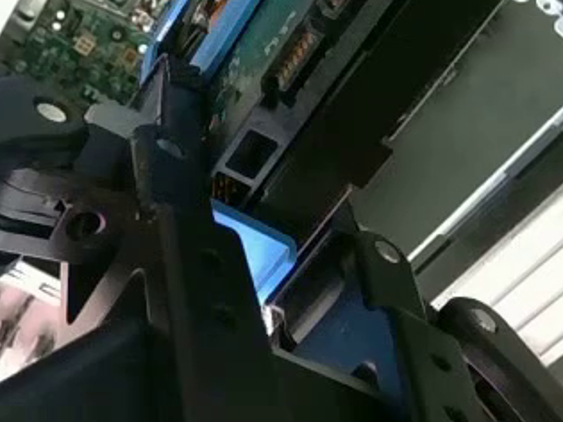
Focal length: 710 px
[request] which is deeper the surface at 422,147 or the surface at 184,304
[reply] surface at 422,147
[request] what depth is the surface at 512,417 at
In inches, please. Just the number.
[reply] 4.5
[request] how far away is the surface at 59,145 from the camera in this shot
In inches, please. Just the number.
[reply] 4.0
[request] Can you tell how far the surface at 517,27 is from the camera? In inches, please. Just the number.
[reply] 17.1
